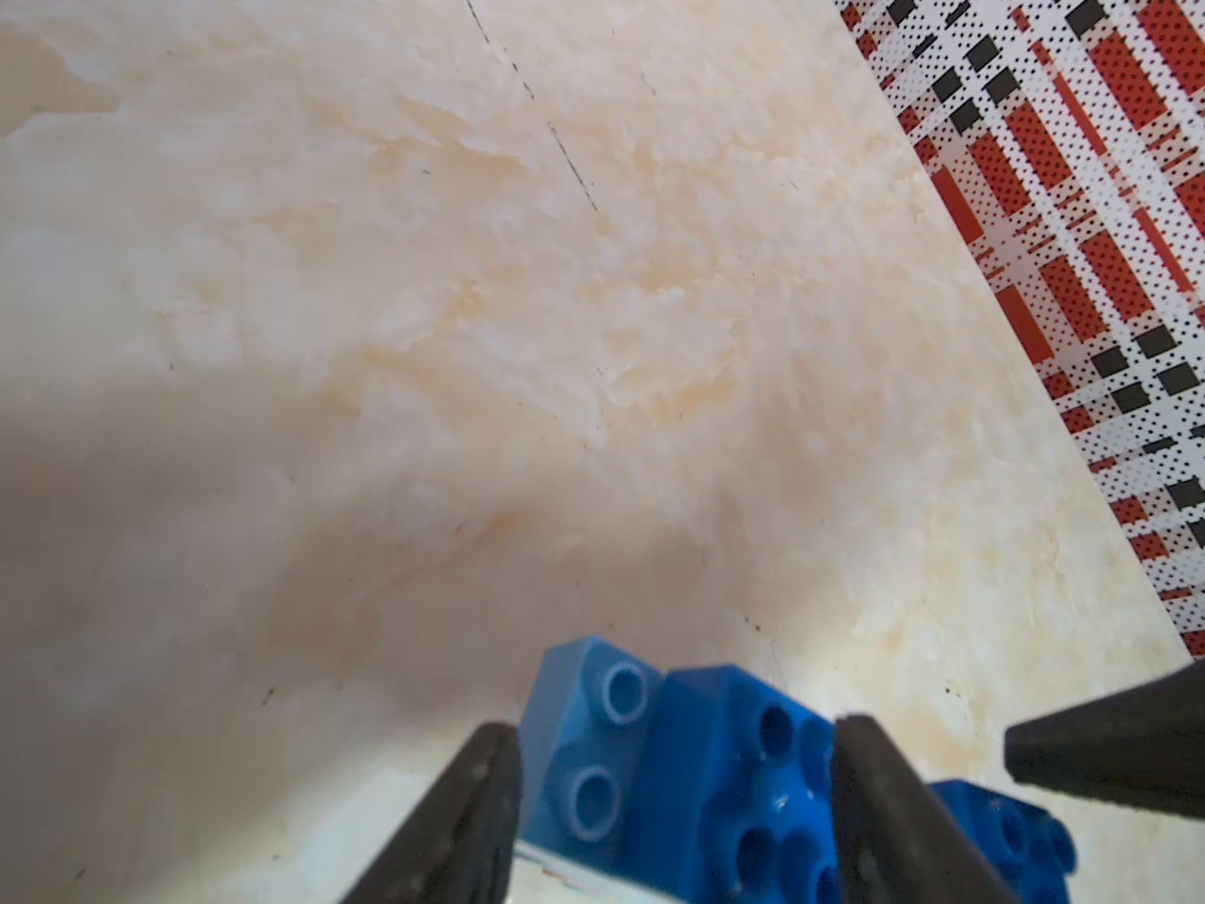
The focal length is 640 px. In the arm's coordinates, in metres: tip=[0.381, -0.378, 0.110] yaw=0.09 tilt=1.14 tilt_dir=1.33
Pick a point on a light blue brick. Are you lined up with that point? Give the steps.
Light blue brick: at (588, 755)
Where the gripper would land if lowered vertically: (614, 759)
Error right in the picture ≈ -0.004 m
Error up in the picture ≈ 0.000 m
Picture right, in the arm's axes = (cos(yaw), sin(yaw)) = (cos(0.09), sin(0.09)) = (0.996, 0.090)
Picture up, in the arm's axes = (-sin(yaw), cos(yaw)) = (-0.090, 0.996)
Move = error right × picture right + error up × picture up = -0.004 × (0.996, 0.090) + 0.000 × (-0.090, 0.996) = (-0.004, 0.000) m
Target = tip + move = (0.381, -0.378) + (-0.004, 0.000) = (0.377, -0.378) m
Length of the move = √((-0.004)² + 0.000²) = 0.004 m
Lined up (within 0.02 m)? 0.004 < 0.02, so yes
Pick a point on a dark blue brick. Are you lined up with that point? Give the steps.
Dark blue brick: at (737, 803)
Where the gripper would land if lowered vertically: (614, 759)
Error right in the picture ≈ 0.014 m
Error up in the picture ≈ -0.006 m
Picture right, in the arm's axes = (cos(yaw), sin(yaw)) = (cos(0.09), sin(0.09)) = (0.996, 0.090)
Picture up, in the arm's axes = (-sin(yaw), cos(yaw)) = (-0.090, 0.996)
Move = error right × picture right + error up × picture up = 0.014 × (0.996, 0.090) + (-0.006) × (-0.090, 0.996) = (0.014, -0.005) m
Target = tip + move = (0.381, -0.378) + (0.014, -0.005) = (0.395, -0.383) m
Length of the move = √(0.014² + (-0.005)²) = 0.015 m
Lined up (within 0.02 m)? 0.015 < 0.02, so yes
